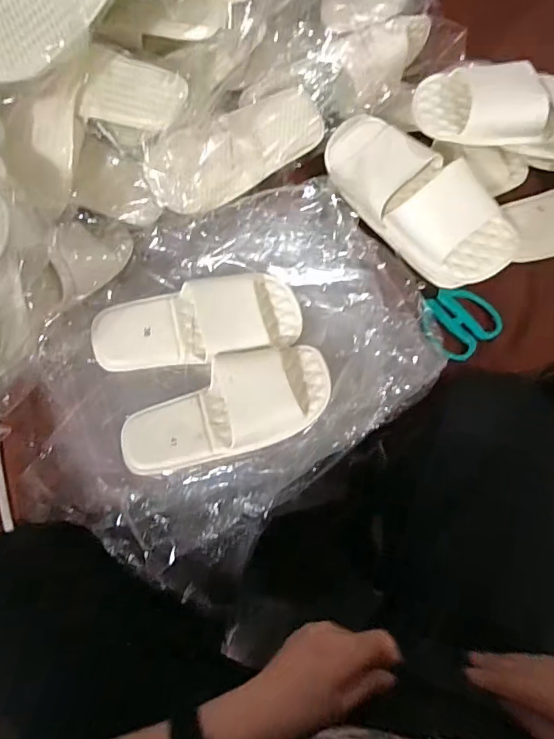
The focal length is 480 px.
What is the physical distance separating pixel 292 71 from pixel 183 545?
582mm

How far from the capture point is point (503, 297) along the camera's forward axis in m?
0.60

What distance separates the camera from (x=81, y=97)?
0.57 m

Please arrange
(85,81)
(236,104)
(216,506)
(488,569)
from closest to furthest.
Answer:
1. (216,506)
2. (85,81)
3. (236,104)
4. (488,569)

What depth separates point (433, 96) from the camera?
596mm

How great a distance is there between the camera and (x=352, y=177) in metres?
0.61

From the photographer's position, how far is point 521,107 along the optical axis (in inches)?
21.81

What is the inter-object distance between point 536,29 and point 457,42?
209 mm

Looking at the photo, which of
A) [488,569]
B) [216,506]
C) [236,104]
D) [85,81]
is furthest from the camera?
[488,569]

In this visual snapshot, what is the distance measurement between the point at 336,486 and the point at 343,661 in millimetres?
495

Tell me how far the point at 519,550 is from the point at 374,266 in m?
0.50

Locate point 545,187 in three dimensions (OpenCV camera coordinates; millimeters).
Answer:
(352, -238, 631)

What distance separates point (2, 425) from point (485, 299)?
581mm

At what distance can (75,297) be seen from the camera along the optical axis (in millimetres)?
571

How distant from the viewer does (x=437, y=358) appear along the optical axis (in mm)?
531

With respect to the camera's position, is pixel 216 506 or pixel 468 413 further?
pixel 468 413

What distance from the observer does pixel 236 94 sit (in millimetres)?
620

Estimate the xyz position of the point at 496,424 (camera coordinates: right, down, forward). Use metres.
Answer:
(0.353, 0.089, 0.775)

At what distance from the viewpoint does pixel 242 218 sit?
0.58 meters

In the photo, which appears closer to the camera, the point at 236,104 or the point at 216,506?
the point at 216,506

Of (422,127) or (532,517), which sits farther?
(532,517)

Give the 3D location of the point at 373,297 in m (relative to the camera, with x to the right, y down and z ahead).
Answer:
(0.111, -0.083, 0.554)

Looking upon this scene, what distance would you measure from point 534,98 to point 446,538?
2.026 ft
